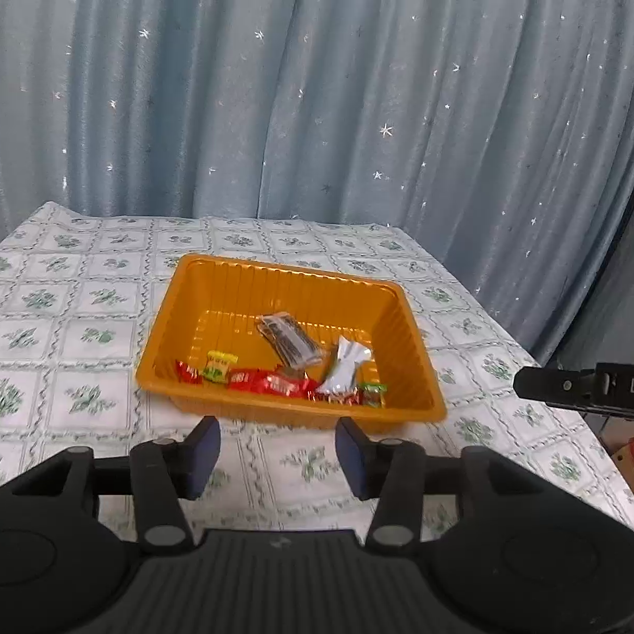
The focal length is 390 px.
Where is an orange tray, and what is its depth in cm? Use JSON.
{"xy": [215, 300], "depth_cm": 47.2}
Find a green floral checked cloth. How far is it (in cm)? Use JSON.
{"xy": [27, 370], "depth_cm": 35.3}
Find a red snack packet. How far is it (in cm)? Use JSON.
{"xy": [192, 373], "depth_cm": 36.8}
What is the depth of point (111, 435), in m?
0.322
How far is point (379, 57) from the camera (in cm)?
62.3
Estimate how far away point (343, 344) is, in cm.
43.7
